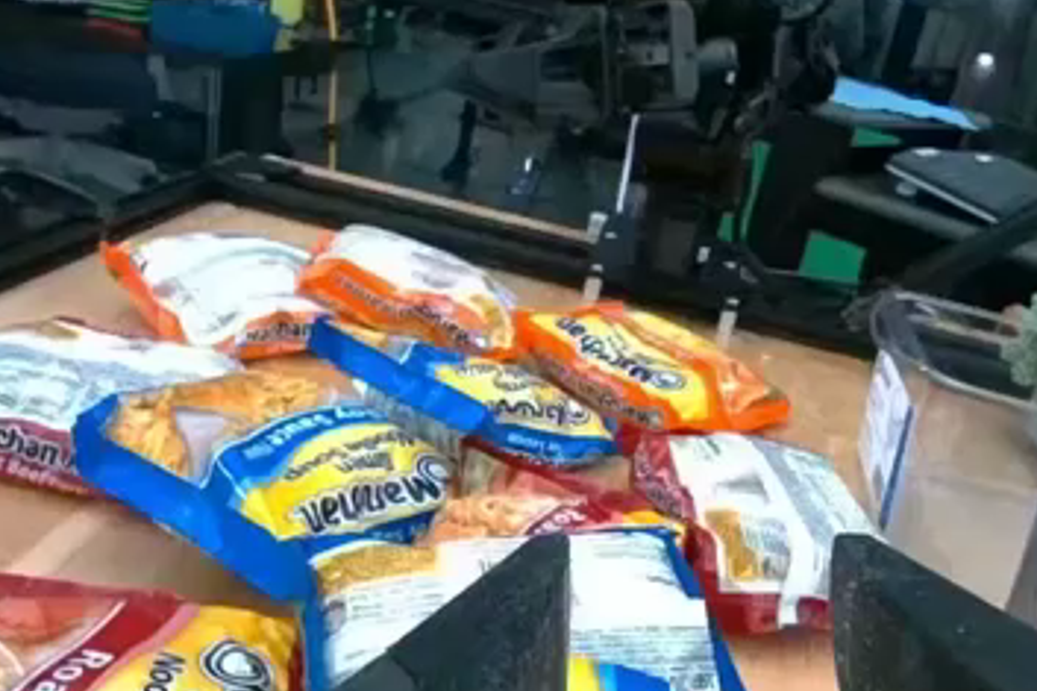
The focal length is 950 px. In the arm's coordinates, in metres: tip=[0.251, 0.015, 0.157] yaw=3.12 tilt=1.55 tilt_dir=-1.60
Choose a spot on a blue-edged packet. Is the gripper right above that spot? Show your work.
Blue-edged packet: pixel (459, 395)
Where the gripper would land: below the image
Error right in the image ≈ -0.051 m
Error up in the image ≈ 0.287 m
Image right, in the arm's axes = (cos(yaw), sin(yaw)) = (cos(3.12), sin(3.12)) = (-1.000, 0.022)
Image up, in the arm's axes = (-sin(yaw), cos(yaw)) = (-0.022, -1.000)
Move = error right × image right + error up × image up = -0.051 × (-1.000, 0.022) + 0.287 × (-0.022, -1.000) = (0.045, -0.288) m
Goal = tip + move = (0.251, 0.015) + (0.045, -0.288) = (0.296, -0.273) m
Distance to move = √(0.045² + (-0.288)²) = 0.291 m
Lined up (within 0.02 m)? 0.291 ≥ 0.02, so no
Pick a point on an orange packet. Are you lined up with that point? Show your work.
Orange packet: pixel (630, 363)
Where the gripper would land: below the image
Error right in the image ≈ 0.030 m
Error up in the image ≈ 0.419 m
Image right, in the arm's axes = (cos(yaw), sin(yaw)) = (cos(3.12), sin(3.12)) = (-1.000, 0.022)
Image up, in the arm's axes = (-sin(yaw), cos(yaw)) = (-0.022, -1.000)
Move = error right × image right + error up × image up = 0.030 × (-1.000, 0.022) + 0.419 × (-0.022, -1.000) = (-0.039, -0.418) m
Goal = tip + move = (0.251, 0.015) + (-0.039, -0.418) = (0.212, -0.403) m
Distance to move = √((-0.039)² + (-0.418)²) = 0.420 m
Lined up (within 0.02 m)? 0.420 ≥ 0.02, so no
